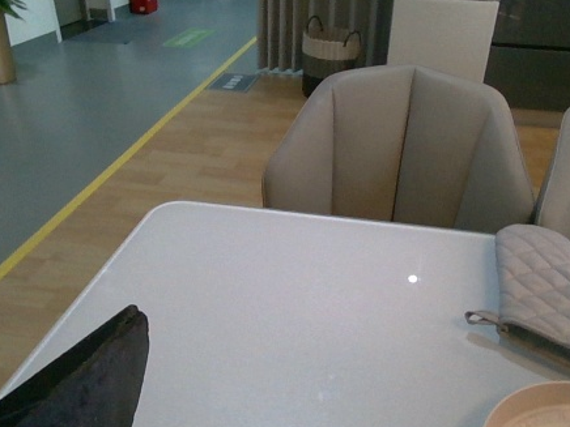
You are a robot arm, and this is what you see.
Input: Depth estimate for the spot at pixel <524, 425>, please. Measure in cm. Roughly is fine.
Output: ~46 cm
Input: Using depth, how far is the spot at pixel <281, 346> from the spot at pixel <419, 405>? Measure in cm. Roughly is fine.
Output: ~16 cm
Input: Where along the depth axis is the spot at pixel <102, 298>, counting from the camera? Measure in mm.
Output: ~647 mm
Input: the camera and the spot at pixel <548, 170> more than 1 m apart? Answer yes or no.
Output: no
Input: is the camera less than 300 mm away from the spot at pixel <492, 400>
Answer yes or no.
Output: no
